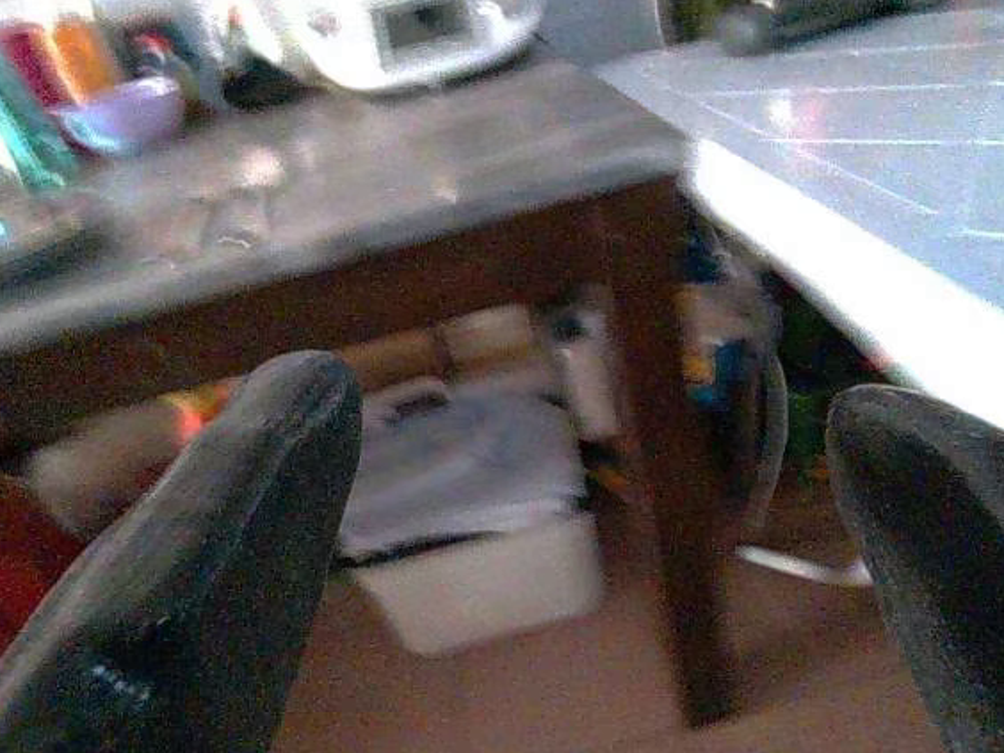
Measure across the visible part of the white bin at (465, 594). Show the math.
Real size ≈ 31.3 cm
Edge pixels: (383, 615), (601, 561)
Size in pixels = √((601 - 383)² + (615 - 561)²) = 225 px
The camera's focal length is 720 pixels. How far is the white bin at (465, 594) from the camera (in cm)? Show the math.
Depth = focal length · real size / size in pixels = 720 · 31.3 / 225 = 100.2 cm
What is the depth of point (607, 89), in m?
0.656
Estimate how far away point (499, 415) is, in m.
1.029
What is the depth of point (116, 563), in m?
0.061
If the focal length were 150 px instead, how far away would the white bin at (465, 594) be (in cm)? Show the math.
Depth = focal length · real size / size in pixels = 150 · 31.3 / 225 = 20.9 cm
